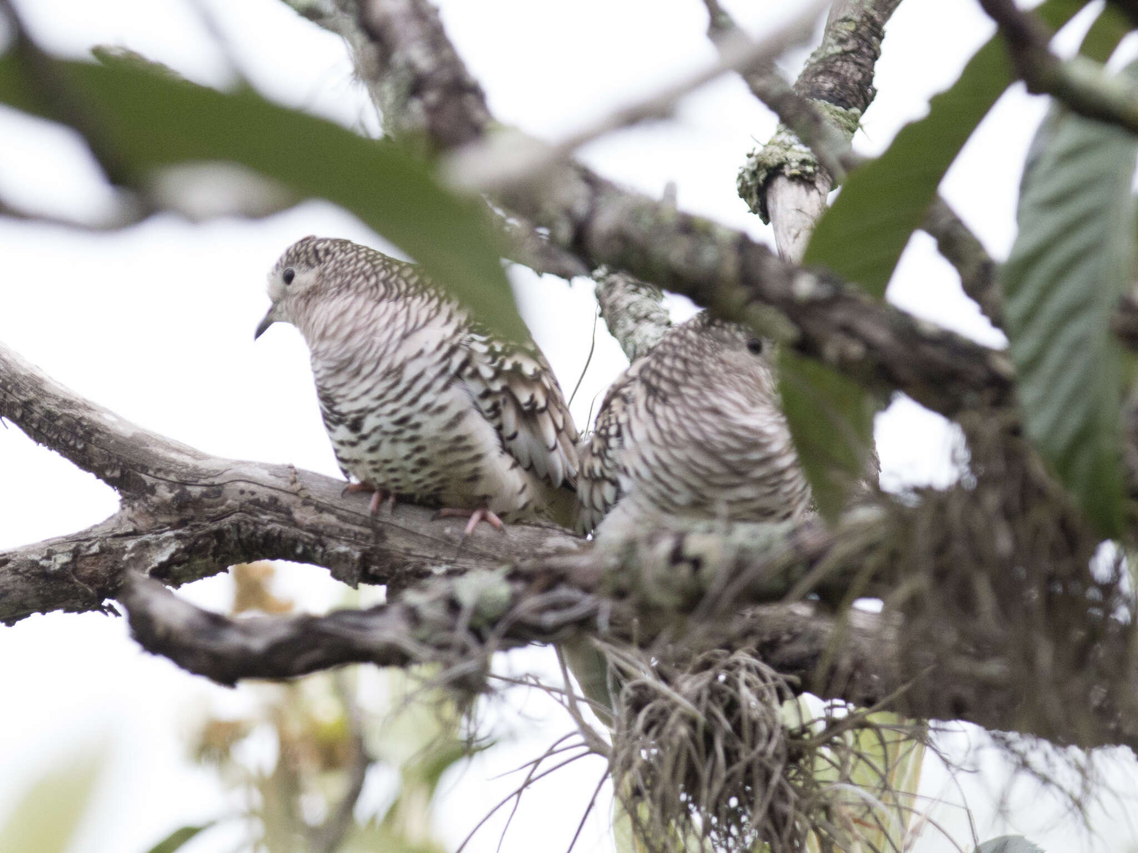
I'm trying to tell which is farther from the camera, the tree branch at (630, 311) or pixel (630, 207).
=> tree branch at (630, 311)
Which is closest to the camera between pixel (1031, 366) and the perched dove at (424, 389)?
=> pixel (1031, 366)
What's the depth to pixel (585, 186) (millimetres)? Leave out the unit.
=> 309
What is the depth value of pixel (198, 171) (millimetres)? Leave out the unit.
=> 251
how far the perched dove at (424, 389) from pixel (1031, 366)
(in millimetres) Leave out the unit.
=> 288
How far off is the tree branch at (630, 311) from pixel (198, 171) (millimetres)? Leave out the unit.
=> 412
